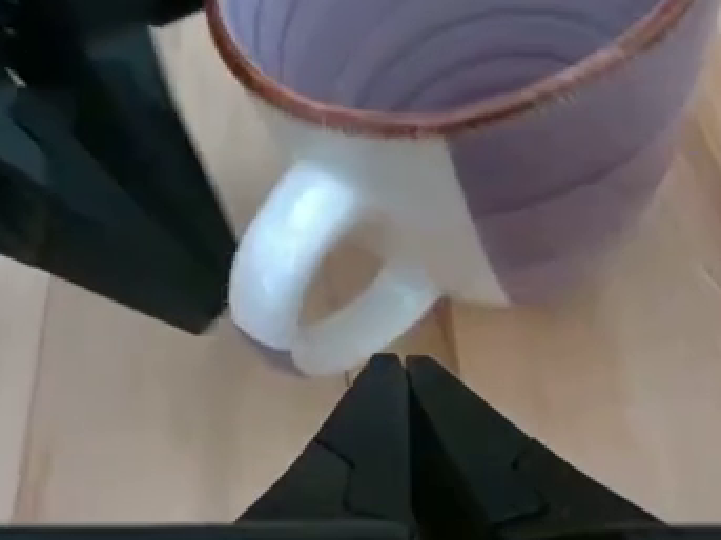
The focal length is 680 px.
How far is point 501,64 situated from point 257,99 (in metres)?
0.084

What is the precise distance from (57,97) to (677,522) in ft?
0.538

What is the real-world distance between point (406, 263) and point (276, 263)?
29 mm

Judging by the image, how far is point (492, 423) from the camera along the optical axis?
0.081 meters

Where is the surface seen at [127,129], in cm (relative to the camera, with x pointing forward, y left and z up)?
(12.9, 4.5, 2.7)

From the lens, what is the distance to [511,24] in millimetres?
163

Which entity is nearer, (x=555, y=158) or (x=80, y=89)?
(x=555, y=158)

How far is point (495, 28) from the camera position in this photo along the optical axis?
164 mm

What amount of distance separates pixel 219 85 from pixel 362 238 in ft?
0.524

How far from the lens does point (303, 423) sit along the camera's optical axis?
0.624ft

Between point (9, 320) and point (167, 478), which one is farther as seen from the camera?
point (9, 320)

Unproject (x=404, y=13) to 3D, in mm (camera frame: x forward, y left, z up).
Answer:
(156, -10, 59)

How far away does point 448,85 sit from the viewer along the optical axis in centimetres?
16.9

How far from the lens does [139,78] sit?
13.2cm

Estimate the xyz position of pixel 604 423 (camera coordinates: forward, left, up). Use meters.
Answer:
(0.169, -0.060, -0.038)

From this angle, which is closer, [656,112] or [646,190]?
[656,112]

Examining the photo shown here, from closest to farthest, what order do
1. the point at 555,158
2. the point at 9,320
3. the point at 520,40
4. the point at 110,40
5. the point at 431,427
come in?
the point at 431,427
the point at 555,158
the point at 110,40
the point at 520,40
the point at 9,320

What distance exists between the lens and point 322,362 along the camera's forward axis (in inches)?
5.16

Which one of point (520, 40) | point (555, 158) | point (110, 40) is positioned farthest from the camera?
point (520, 40)

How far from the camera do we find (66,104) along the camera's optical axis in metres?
0.137

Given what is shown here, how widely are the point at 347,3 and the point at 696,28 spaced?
7.3 cm

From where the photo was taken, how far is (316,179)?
0.110m

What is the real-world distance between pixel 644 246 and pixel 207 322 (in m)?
0.120
